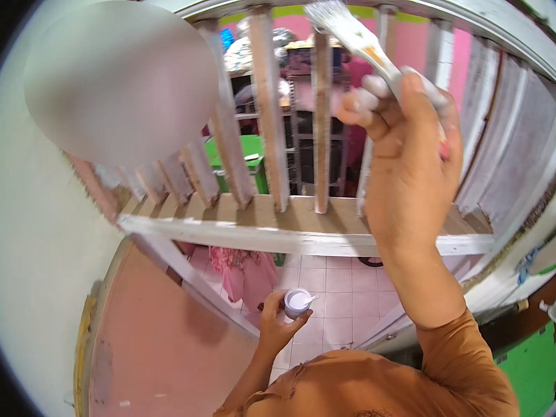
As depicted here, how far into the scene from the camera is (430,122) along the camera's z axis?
0.091 metres

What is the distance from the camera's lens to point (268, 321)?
1.310 feet

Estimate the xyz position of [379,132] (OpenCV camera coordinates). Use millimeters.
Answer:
(77, -59, 144)

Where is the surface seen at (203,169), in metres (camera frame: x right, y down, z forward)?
(-0.124, -0.063, 0.334)

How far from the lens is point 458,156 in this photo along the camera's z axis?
0.106 m

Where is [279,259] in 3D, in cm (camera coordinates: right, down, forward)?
(1.6, 57.4, 237.2)

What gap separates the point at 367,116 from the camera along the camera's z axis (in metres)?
0.133

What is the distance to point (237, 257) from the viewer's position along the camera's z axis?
1235 millimetres

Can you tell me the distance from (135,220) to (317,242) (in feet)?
1.287

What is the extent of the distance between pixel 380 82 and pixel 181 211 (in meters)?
0.388

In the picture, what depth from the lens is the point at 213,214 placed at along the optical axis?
37.1 cm

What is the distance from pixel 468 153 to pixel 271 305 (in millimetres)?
444

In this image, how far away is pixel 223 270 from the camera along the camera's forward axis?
49.59 inches

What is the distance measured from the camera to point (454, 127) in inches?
4.03

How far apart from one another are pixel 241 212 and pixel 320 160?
166 mm

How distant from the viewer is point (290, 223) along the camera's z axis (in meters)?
0.331

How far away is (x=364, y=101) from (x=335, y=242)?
22.8 cm

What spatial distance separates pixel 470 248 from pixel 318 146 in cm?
31.5
